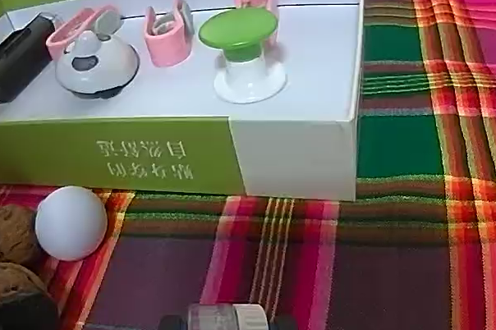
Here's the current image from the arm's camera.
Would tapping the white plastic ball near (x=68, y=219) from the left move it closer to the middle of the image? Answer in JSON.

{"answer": "yes"}

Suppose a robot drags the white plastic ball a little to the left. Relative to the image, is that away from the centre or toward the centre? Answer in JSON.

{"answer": "away from the centre"}

